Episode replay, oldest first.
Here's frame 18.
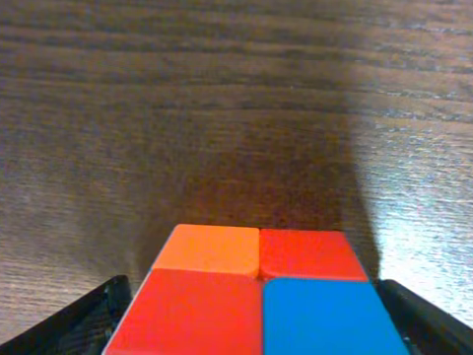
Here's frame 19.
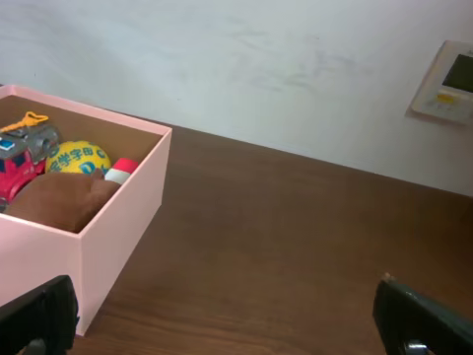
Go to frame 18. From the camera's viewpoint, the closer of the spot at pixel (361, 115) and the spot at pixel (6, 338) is the spot at pixel (361, 115).
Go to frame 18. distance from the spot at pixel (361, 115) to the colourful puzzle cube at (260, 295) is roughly 0.05 m
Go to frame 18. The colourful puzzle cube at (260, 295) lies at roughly 0.06 m from the camera.
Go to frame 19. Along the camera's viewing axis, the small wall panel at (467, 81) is 0.56 m out.
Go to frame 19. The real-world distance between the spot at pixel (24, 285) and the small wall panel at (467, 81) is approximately 0.69 m.
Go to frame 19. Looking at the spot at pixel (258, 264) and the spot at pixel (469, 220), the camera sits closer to the spot at pixel (258, 264).
